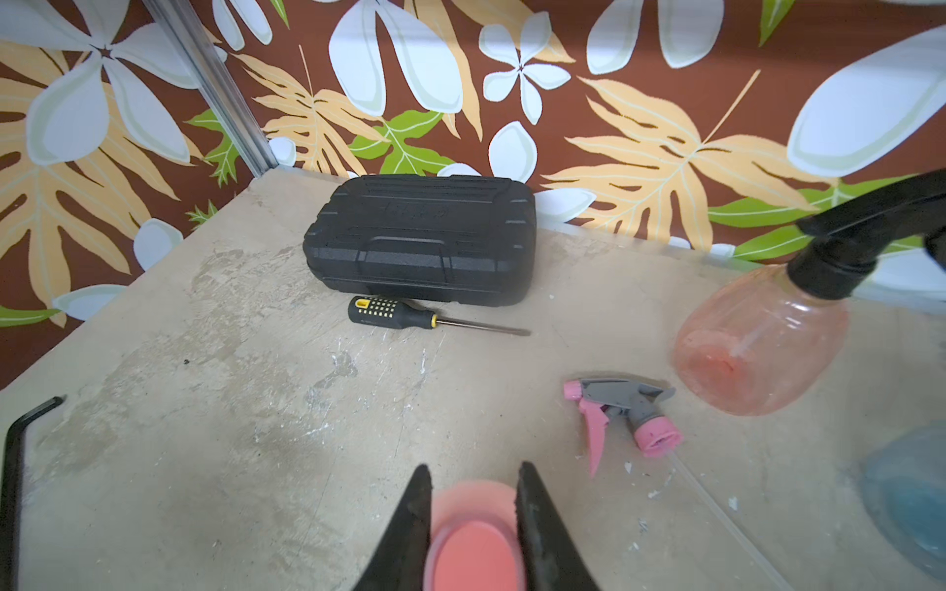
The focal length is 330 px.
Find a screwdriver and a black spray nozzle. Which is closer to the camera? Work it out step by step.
Screwdriver: at (386, 312), depth ≈ 34.1 cm
Black spray nozzle: at (839, 224), depth ≈ 17.1 cm
Compare the depths: 17.1 < 34.1
Answer: black spray nozzle
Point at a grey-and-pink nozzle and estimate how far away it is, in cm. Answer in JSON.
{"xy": [612, 397], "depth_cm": 27.9}
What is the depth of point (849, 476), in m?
0.244
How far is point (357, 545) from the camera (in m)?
0.248
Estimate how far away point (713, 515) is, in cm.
23.9
